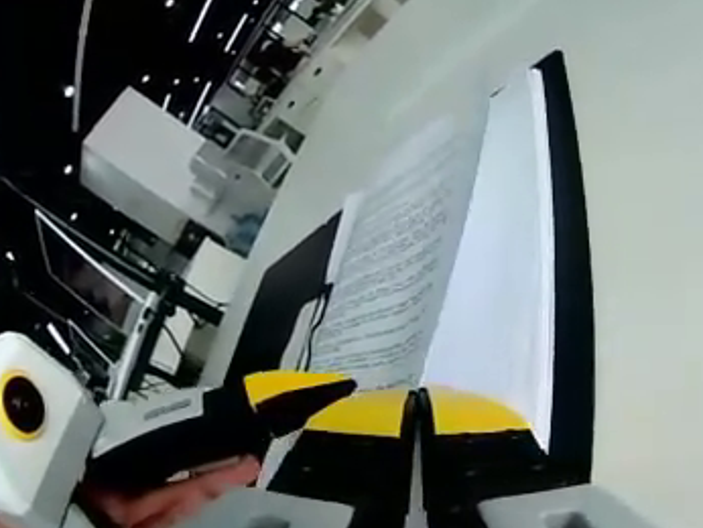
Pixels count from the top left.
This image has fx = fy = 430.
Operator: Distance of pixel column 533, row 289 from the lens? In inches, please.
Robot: 6.3 in from the camera.
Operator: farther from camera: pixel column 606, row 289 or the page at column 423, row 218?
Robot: The farther one is the page at column 423, row 218.
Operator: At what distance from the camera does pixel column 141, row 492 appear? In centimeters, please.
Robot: It's about 16.2 cm away.
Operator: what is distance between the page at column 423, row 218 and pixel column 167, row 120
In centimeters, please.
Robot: That's roughly 512.2 cm.
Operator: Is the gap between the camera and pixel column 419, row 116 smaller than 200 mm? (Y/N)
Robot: N.
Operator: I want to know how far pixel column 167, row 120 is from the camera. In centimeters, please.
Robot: It's roughly 457.2 cm from the lens.
